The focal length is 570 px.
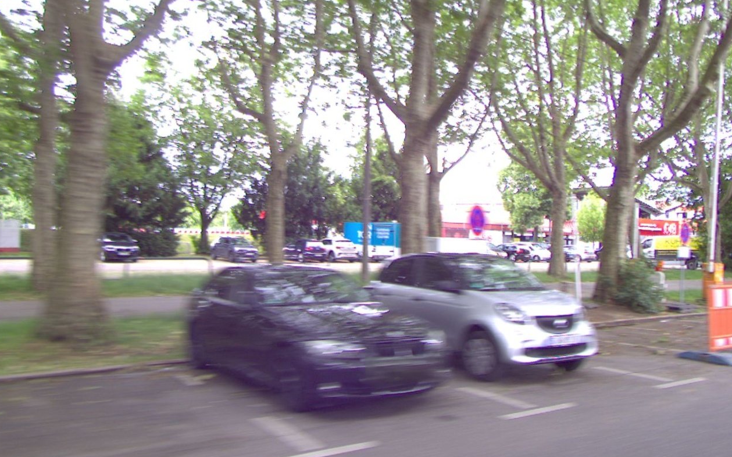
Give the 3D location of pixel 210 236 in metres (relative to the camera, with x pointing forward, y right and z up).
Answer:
(47.61, -13.18, -0.62)

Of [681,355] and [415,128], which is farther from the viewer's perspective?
[415,128]

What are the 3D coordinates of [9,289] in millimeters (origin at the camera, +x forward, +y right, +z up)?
(13905, -9098, -1492)

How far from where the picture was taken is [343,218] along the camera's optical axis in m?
44.3

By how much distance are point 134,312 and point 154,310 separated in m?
0.45

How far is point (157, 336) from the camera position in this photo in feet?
30.5

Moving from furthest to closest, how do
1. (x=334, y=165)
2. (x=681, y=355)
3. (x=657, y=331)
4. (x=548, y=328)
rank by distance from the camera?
(x=334, y=165) → (x=657, y=331) → (x=681, y=355) → (x=548, y=328)

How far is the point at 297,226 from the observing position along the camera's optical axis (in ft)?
134

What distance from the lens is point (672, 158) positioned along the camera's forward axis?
38.6 meters

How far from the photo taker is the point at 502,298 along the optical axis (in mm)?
6961

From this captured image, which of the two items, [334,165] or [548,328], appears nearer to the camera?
[548,328]

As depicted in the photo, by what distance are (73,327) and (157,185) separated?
27728 mm

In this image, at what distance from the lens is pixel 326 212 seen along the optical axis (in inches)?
1633

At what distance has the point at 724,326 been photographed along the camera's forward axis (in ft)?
29.8

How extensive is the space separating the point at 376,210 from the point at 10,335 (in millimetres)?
37758

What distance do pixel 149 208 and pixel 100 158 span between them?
87.3 ft

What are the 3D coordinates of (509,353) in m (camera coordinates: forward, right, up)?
(6.71, 1.64, -1.38)

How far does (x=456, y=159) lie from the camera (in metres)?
22.6

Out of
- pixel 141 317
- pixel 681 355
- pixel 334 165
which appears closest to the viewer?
pixel 681 355

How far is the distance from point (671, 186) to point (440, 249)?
107 ft

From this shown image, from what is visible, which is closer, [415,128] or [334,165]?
[415,128]

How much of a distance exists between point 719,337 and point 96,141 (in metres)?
9.94

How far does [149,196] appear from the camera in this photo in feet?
110
